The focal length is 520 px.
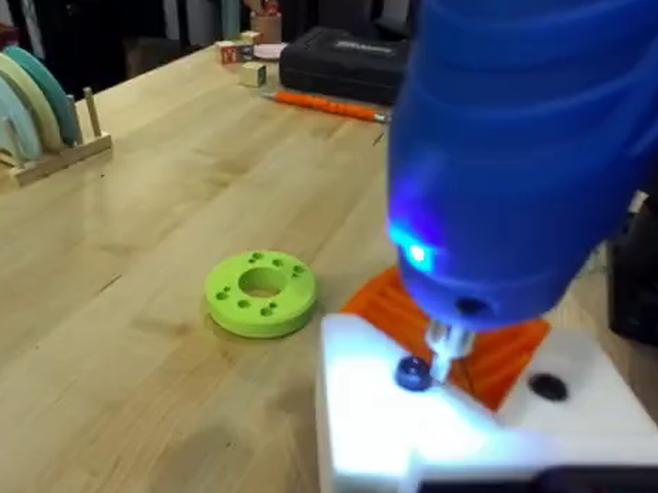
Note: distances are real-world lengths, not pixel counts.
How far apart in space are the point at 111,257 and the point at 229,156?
22.0cm

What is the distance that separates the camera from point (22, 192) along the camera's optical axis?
1.722 feet

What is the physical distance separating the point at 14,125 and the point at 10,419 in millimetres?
326

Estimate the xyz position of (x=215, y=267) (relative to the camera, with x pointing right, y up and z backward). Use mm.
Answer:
(-94, -18, -420)

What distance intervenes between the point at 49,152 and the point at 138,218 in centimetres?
15.2

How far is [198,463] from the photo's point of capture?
30.4cm

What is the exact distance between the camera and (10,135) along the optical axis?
1.697ft

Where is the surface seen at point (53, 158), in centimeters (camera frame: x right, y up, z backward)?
(-30.6, 9.8, -55.8)

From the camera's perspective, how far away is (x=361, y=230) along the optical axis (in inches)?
20.33

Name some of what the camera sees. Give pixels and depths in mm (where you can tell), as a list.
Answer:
- counter (63, 314): 391 mm
- screw (412, 371)
- green disc (262, 294): 419 mm
- white holder (446, 428)

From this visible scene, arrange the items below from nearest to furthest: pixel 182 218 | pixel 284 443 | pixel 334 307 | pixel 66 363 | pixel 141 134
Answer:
pixel 284 443 → pixel 66 363 → pixel 334 307 → pixel 182 218 → pixel 141 134

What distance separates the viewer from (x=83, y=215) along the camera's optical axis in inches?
19.76

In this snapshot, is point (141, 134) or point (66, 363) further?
point (141, 134)

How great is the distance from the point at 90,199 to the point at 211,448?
325 mm

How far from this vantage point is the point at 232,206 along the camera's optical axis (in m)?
0.534

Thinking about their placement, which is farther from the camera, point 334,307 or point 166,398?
point 334,307

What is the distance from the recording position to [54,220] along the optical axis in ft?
1.606

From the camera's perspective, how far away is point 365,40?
85.4 centimetres
